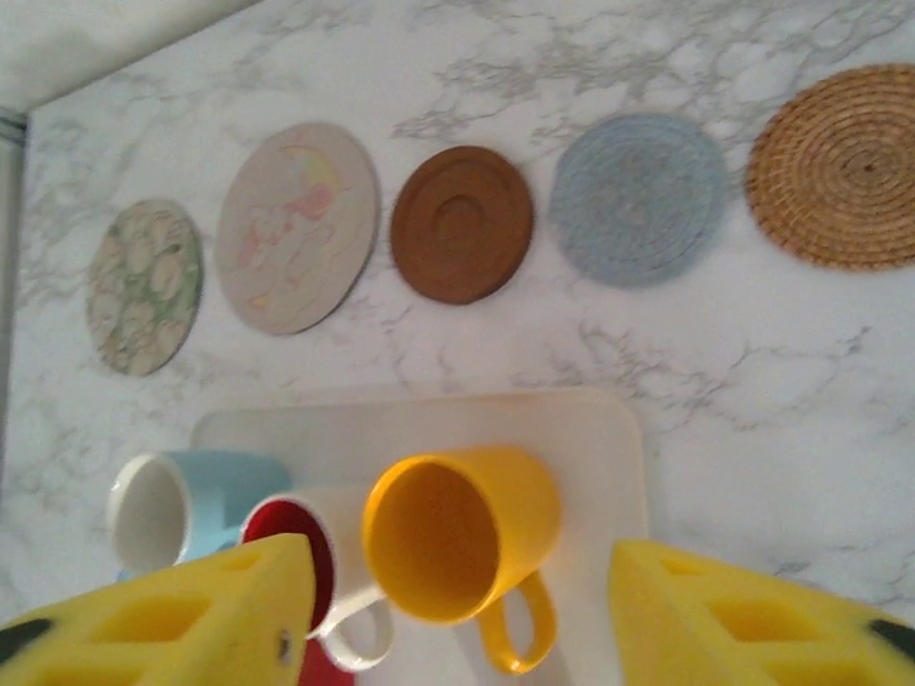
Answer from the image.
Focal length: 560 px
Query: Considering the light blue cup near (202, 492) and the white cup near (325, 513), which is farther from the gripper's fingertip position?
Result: The light blue cup
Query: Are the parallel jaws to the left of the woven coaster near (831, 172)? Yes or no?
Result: Yes
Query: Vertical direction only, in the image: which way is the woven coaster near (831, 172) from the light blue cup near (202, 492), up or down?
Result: Up
